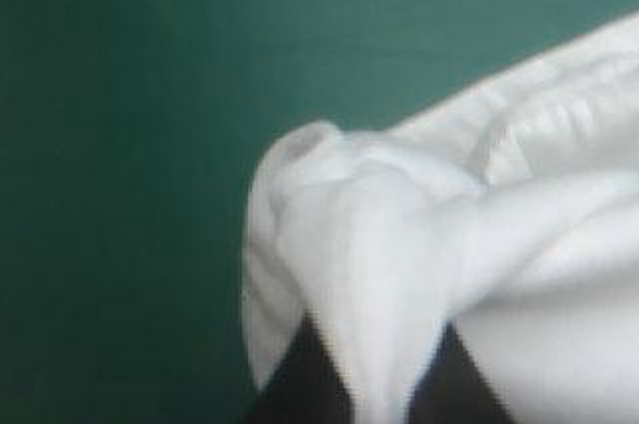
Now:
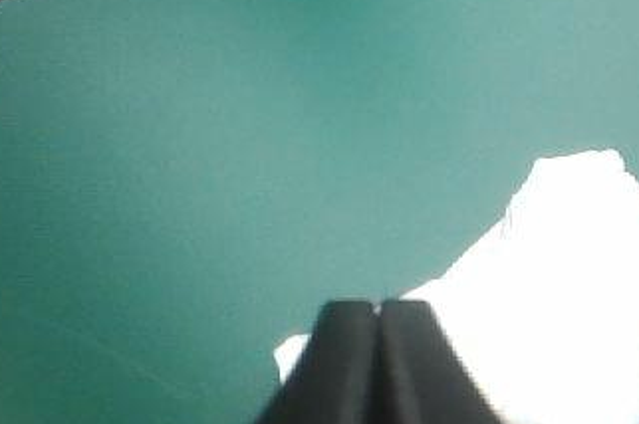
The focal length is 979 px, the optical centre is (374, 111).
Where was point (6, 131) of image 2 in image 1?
out of view
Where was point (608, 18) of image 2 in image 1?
out of view
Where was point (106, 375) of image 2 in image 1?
out of view
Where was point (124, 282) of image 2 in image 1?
out of view
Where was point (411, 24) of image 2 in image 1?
out of view
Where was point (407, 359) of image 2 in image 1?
on the gripper
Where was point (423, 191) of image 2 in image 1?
out of view
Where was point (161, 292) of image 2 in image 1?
out of view
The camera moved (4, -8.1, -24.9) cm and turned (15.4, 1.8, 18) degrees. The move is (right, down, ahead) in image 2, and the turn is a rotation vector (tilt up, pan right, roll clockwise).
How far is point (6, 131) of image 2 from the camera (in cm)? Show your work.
Same point in image 1: out of view, so can't triangulate
Depth by eye ≈ 60.0 cm
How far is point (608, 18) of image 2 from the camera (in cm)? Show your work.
Same point in image 1: out of view, so can't triangulate
Depth by eye ≈ 58.1 cm
